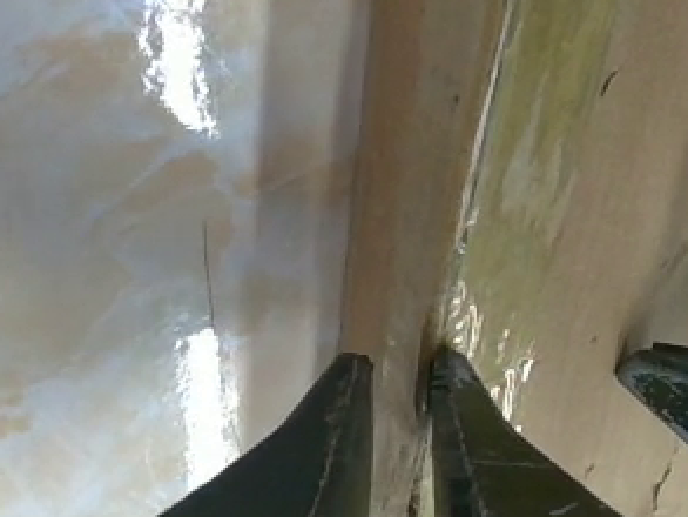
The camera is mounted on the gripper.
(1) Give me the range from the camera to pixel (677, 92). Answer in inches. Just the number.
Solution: 5.7
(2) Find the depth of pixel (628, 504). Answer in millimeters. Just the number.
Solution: 208
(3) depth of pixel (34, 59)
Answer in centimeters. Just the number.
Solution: 11.7
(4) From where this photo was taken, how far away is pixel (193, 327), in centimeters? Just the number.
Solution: 15.2
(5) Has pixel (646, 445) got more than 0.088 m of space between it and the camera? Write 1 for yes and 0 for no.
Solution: 1
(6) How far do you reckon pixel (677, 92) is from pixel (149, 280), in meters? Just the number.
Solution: 0.089
